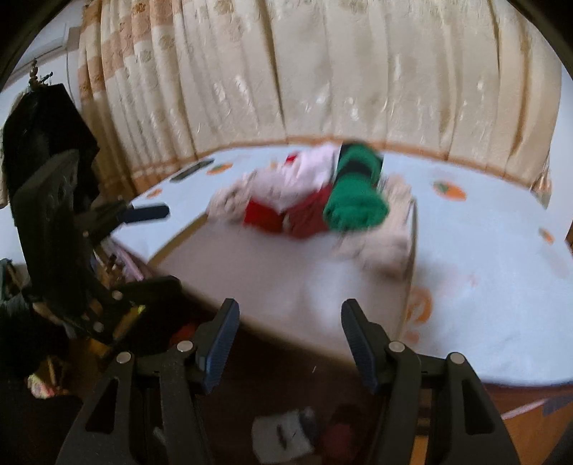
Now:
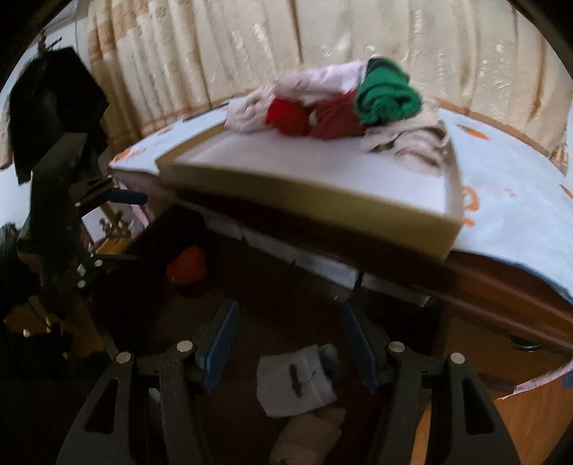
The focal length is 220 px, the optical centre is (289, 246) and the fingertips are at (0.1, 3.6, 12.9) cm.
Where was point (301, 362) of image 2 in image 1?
[285, 423]
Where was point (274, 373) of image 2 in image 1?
[265, 430]
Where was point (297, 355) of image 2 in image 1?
[282, 417]
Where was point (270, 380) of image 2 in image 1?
[262, 436]
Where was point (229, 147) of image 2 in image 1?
[212, 246]
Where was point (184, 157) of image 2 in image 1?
[172, 256]
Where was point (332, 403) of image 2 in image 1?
[310, 453]
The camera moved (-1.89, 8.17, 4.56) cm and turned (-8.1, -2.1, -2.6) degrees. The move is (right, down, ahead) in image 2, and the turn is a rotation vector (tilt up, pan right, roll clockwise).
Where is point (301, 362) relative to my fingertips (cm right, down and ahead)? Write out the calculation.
Same point in image 1: (285, 423)
Lens distortion: too large to triangulate
Depth ~ 20.9 cm
Right of the camera ~ 1.3 cm
Down from the camera ~ 12.3 cm
Offset = (right, down, depth) - fingertips = (1.3, 12.3, 20.9) - (0.1, 3.6, 12.9) = (1.2, 8.7, 8.0) cm
Is that point where the fingertips would close? no
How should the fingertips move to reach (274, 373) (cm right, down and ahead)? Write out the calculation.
Same point in image 1: (265, 430)
Lens distortion: too large to triangulate
Depth ~ 21.4 cm
Right of the camera ~ -1.7 cm
Down from the camera ~ 14.0 cm
Offset = (right, down, depth) - fingertips = (-1.7, 14.0, 21.4) - (0.1, 3.6, 12.9) = (-1.8, 10.4, 8.5) cm
Is that point where the fingertips would close? no
